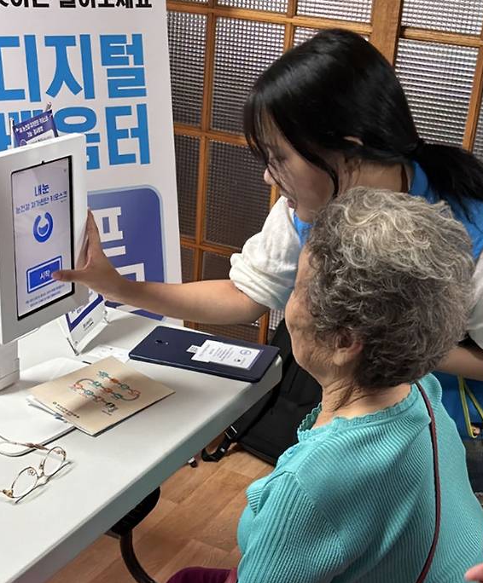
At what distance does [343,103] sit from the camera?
5.06ft

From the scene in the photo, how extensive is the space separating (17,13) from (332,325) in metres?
1.63

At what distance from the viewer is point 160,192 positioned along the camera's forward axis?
9.41 ft

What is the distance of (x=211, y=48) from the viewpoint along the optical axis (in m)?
3.06

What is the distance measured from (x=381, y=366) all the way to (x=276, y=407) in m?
1.76

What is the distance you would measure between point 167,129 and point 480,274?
1.52 metres

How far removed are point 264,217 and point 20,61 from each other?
105cm

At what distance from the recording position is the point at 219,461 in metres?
3.05

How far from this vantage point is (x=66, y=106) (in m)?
2.59

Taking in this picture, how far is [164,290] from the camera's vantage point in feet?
6.17

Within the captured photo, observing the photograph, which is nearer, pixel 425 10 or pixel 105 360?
pixel 105 360

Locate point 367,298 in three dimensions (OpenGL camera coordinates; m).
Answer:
(0.16, -0.01, -1.15)

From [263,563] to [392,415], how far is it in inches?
10.3

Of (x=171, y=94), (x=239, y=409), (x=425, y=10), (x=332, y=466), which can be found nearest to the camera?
(x=332, y=466)

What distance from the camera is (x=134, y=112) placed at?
108 inches

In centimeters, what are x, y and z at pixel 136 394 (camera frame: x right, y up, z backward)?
(-20, -19, -168)

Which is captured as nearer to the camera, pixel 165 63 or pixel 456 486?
pixel 456 486

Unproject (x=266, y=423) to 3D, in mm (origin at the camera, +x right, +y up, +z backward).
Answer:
(84, -440, -2963)

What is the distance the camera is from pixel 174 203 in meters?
2.90

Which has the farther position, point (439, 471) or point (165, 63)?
point (165, 63)

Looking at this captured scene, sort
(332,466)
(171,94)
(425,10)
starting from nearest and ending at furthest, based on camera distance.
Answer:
(332,466), (425,10), (171,94)

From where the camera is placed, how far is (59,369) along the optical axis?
1765mm

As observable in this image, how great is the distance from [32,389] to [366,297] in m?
0.77
